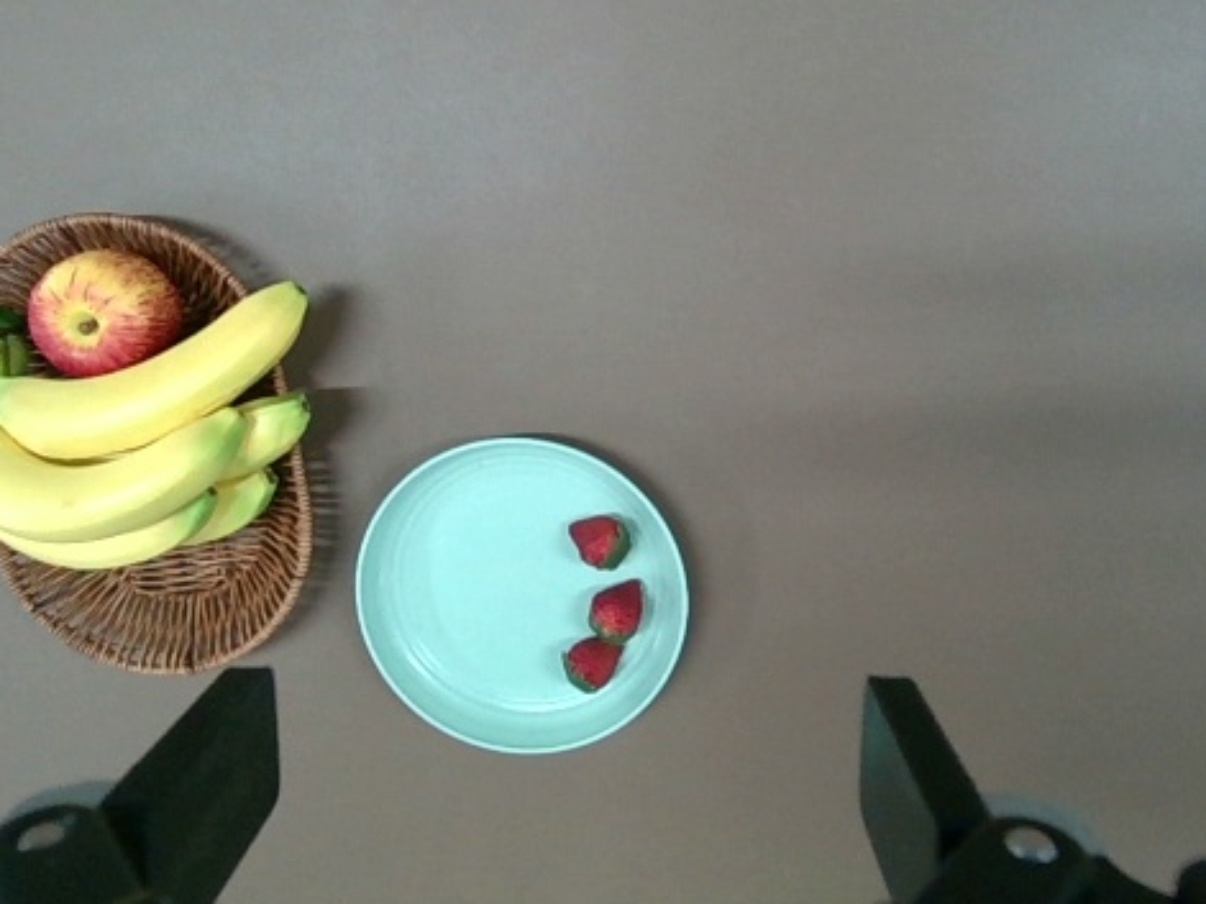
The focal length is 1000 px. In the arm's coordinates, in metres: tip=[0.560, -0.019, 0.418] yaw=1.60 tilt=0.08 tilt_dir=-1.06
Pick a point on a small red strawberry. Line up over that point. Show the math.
Small red strawberry: at (603, 539)
Where the gripper would land: (668, 372)
Gap right in the image ≈ -0.039 m
Gap up in the image ≈ -0.095 m
Image right, in the arm's axes = (cos(yaw), sin(yaw)) = (cos(1.60), sin(1.60)) = (-0.029, 1.000)
Image up, in the arm's axes = (-sin(yaw), cos(yaw)) = (-1.000, -0.029)
Move = gap right · image right + gap up · image up = -0.039 · (-0.029, 1.000) + (-0.095) · (-1.000, -0.029) = (0.096, -0.036) m
New position = tip + move = (0.560, -0.019) + (0.096, -0.036) = (0.656, -0.055) m
Length of the move = √(0.096² + (-0.036)²) = 0.103 m
Lined up to begin with (within 0.02 m)? 0.103 ≥ 0.02, so no
